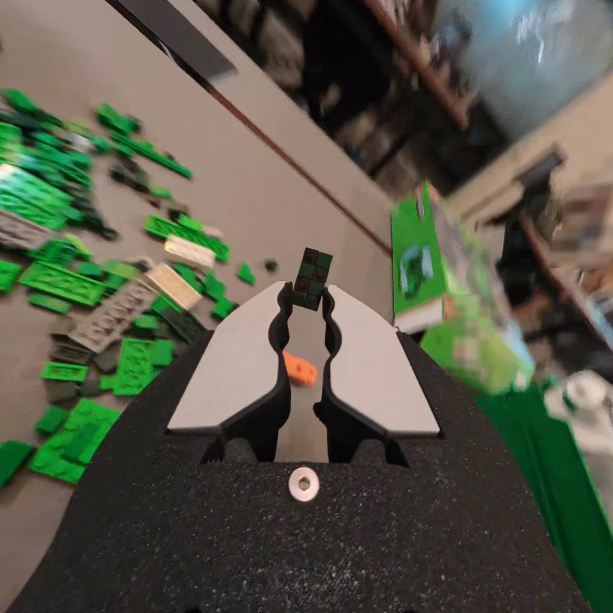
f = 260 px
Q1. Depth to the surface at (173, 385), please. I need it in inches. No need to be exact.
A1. roughly 3 inches

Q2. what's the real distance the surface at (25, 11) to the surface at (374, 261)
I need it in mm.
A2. roughly 416 millimetres

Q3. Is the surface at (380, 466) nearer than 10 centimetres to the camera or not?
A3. yes

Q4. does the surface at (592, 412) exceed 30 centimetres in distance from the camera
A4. no

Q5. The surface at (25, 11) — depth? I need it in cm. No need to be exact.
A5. roughly 21 centimetres

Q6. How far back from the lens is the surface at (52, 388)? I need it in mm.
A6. roughly 126 millimetres

